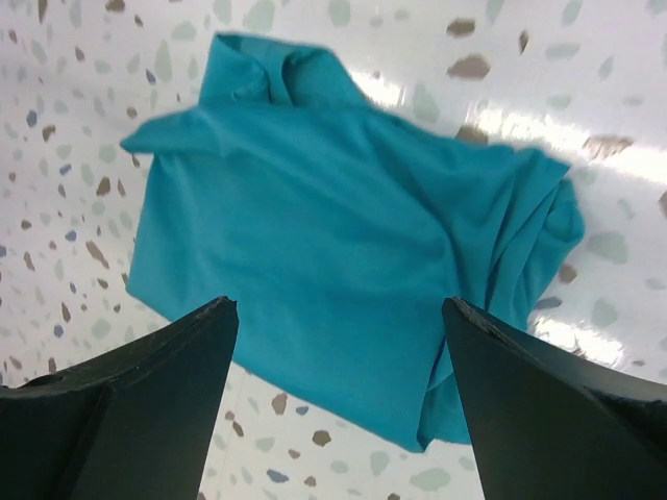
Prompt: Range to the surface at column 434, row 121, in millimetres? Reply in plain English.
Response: The distance from the camera to the surface at column 434, row 121 is 223 millimetres.

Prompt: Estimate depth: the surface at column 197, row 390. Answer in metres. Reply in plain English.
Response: In camera coordinates, the surface at column 197, row 390 has a depth of 0.110 metres.

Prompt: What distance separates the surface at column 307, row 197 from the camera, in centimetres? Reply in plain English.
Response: In this image, the depth of the surface at column 307, row 197 is roughly 22.1 centimetres.

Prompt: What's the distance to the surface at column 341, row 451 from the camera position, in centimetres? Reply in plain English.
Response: In this image, the depth of the surface at column 341, row 451 is roughly 29.3 centimetres.

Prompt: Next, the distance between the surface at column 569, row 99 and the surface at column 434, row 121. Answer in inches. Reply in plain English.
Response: In the real scene, the surface at column 569, row 99 and the surface at column 434, row 121 are separated by 2.6 inches, point to point.

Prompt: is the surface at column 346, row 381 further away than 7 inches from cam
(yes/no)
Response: Yes

